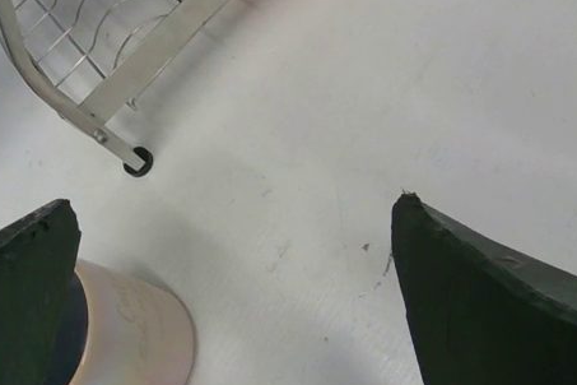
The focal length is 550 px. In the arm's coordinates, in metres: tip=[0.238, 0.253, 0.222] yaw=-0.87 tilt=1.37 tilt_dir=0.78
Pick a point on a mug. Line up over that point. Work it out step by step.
Mug: pixel (126, 338)
Spot straight below the gripper: (370, 320)
Offset right in the image ≈ -0.107 m
Offset up in the image ≈ -0.014 m
Image right, in the arm's axes = (cos(yaw), sin(yaw)) = (cos(-0.87), sin(-0.87)) = (0.645, -0.764)
Image up, in the arm's axes = (-sin(yaw), cos(yaw)) = (0.764, 0.645)
Move = offset right × image right + offset up × image up = -0.107 × (0.645, -0.764) + (-0.014) × (0.764, 0.645) = (-0.080, 0.073) m
Goal = tip + move = (0.238, 0.253) + (-0.080, 0.073) = (0.158, 0.326) m
Distance to move = √((-0.080)² + 0.073²) = 0.108 m
Lined up before moving (within 0.02 m)? 0.108 ≥ 0.02, so no
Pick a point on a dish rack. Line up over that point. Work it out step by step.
Dish rack: pixel (92, 29)
Spot straight below the gripper: (370, 320)
Offset right in the image ≈ -0.189 m
Offset up in the image ≈ 0.232 m
Image right, in the arm's axes = (cos(yaw), sin(yaw)) = (cos(-0.87), sin(-0.87)) = (0.645, -0.764)
Image up, in the arm's axes = (-sin(yaw), cos(yaw)) = (0.764, 0.645)
Move = offset right × image right + offset up × image up = -0.189 × (0.645, -0.764) + 0.232 × (0.764, 0.645) = (0.055, 0.294) m
Goal = tip + move = (0.238, 0.253) + (0.055, 0.294) = (0.293, 0.547) m
Distance to move = √(0.055² + 0.294²) = 0.299 m
Lined up before moving (within 0.02 m)? 0.299 ≥ 0.02, so no
